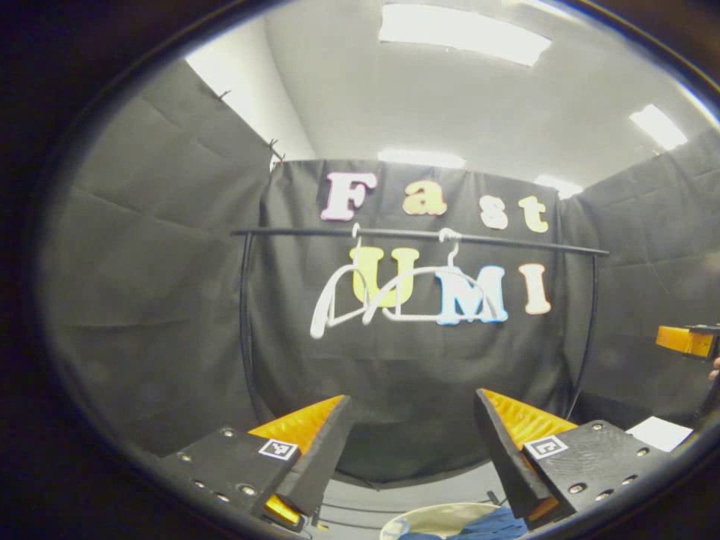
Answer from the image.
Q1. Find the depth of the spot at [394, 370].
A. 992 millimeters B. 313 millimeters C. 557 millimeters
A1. A.

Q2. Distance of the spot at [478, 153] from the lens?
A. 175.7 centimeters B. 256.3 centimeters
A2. B.

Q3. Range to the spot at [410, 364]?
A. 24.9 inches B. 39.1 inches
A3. B.

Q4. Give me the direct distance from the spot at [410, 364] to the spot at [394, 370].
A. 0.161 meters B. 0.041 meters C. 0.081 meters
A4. C.

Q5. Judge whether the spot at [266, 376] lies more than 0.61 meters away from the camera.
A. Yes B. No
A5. A.

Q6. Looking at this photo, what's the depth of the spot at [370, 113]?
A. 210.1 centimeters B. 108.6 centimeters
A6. A.

